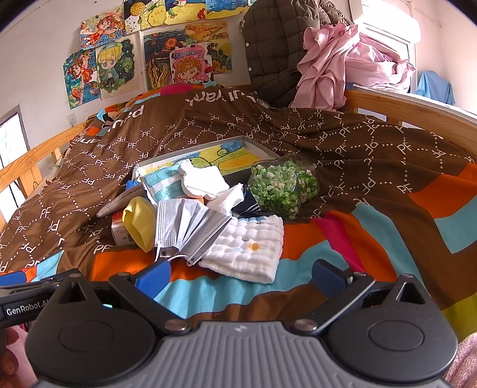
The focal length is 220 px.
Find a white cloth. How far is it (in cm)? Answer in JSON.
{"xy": [247, 248], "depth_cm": 30.0}
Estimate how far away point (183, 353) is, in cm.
4.4
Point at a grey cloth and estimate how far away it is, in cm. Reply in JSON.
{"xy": [275, 26], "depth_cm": 73.9}
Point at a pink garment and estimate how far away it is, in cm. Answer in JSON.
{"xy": [340, 55], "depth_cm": 56.3}
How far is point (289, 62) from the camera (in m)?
0.772
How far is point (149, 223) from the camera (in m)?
0.316
